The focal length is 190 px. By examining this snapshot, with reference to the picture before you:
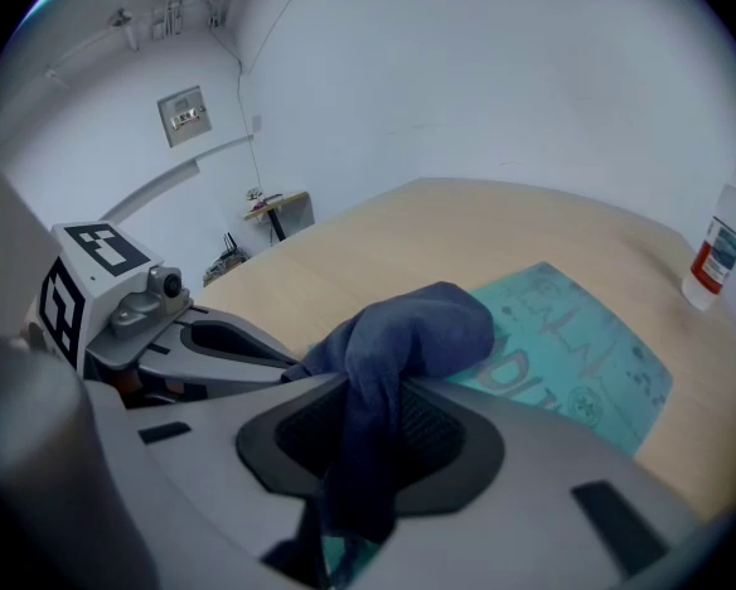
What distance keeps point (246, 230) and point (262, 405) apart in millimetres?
2490

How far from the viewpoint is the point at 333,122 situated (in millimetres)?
880

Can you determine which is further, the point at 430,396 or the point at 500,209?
the point at 500,209

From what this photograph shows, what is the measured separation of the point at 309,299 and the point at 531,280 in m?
0.263

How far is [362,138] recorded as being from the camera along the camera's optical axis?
82.6 centimetres

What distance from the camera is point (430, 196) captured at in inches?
19.51

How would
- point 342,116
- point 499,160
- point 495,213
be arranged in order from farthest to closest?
point 342,116 → point 499,160 → point 495,213

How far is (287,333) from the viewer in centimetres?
21.9

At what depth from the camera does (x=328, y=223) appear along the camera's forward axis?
0.486m

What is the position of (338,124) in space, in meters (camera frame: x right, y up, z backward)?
(-0.178, 0.998, -0.865)

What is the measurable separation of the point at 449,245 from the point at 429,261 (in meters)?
0.056

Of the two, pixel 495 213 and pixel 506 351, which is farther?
pixel 495 213

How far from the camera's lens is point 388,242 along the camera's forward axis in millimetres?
332

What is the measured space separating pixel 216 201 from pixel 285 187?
0.812 metres

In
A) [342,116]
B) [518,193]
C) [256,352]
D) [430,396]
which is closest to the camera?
[430,396]

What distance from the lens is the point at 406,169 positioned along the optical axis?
2.547ft

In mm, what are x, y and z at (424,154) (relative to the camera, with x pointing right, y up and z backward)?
(240, 597, -671)

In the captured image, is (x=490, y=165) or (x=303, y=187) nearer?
(x=490, y=165)

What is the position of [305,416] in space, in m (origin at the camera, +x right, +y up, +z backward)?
(-0.025, -0.050, -0.069)

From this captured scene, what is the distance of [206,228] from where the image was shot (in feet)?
5.471

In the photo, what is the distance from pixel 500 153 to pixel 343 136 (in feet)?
2.846

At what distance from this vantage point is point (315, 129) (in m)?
1.002

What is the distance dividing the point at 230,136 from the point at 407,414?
105.91 inches
